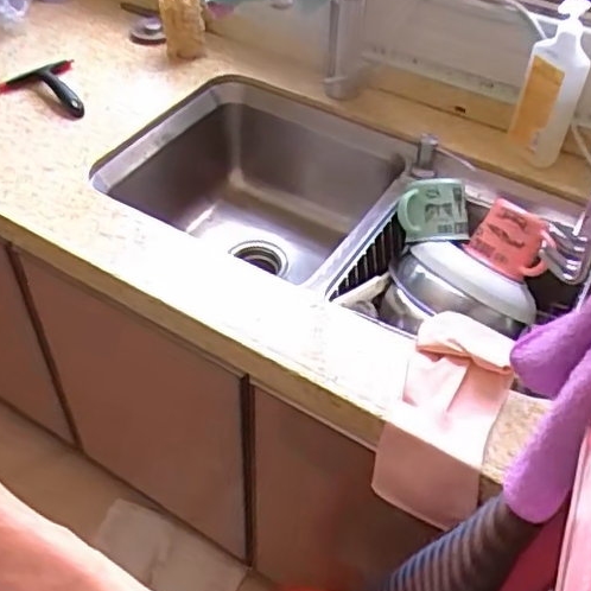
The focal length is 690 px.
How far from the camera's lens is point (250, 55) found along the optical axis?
1.178 meters

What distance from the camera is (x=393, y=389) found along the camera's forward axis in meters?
0.761

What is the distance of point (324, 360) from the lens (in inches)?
31.17

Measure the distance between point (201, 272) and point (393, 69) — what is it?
492 millimetres

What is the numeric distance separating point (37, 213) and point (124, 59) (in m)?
0.419

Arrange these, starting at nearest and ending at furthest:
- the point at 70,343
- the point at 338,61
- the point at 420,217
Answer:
the point at 420,217
the point at 338,61
the point at 70,343

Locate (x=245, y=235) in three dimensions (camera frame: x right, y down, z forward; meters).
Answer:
(-0.093, -0.110, 1.268)

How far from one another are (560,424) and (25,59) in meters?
1.162

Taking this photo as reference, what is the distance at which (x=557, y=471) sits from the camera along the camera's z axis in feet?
1.351

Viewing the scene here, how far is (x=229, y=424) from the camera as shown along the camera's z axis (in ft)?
4.052

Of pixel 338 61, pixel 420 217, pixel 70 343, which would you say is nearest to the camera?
pixel 420 217

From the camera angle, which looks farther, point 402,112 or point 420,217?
point 402,112

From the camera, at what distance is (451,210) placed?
94.3 cm

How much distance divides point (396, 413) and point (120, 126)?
658 millimetres

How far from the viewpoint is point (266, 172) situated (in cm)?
126.3

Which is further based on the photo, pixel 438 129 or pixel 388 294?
pixel 438 129

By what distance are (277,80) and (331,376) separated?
0.601 meters

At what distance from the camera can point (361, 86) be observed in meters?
1.125

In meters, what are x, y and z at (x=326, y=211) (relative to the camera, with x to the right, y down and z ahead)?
(0.056, -0.149, 1.225)

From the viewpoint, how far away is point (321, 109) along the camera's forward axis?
1.137 metres

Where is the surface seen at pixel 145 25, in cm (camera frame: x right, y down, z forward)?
(-29.3, -52.6, 131.1)

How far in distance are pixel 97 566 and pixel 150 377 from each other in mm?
859
